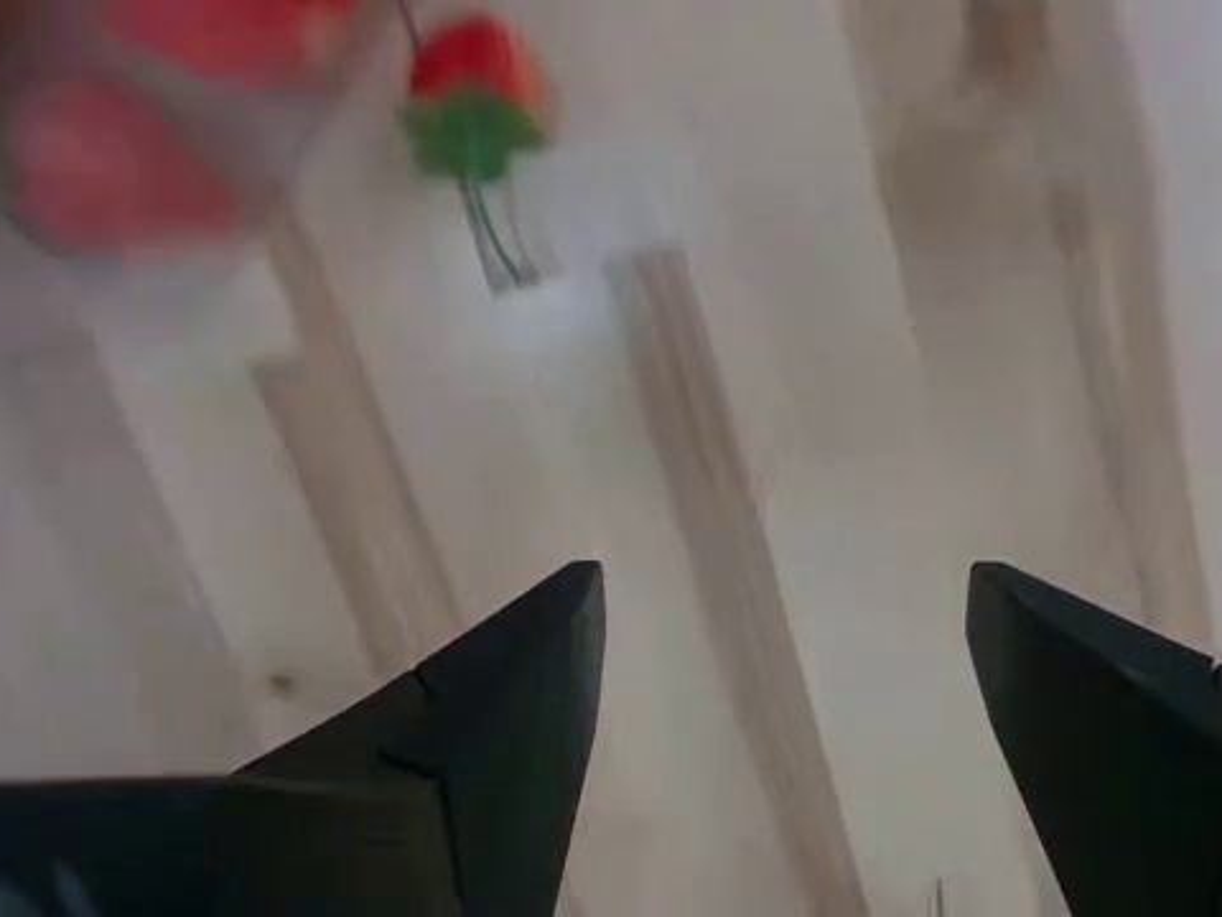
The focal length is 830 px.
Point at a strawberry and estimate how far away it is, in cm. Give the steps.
Location: (118, 192)
Edges: (14, 178), (192, 149)
Apparent size = √((192 − 14)² + (178 − 149)²) = 180 px
Actual size ≈ 3.8 cm
Depth = focal length × actual size / apparent size = 830 × 3.8 / 180 = 17.5 cm
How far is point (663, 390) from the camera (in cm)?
18.7
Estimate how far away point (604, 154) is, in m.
0.177
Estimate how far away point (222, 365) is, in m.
0.183
